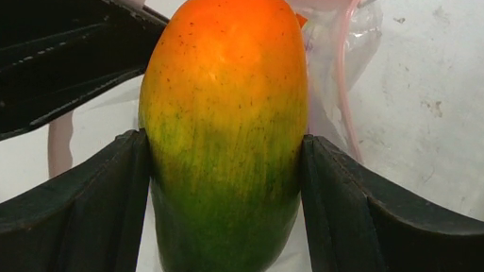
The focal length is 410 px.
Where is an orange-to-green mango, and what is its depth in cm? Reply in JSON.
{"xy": [223, 100], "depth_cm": 12.2}
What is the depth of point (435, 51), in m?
0.39
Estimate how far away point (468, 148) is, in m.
0.35
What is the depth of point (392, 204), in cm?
8.0
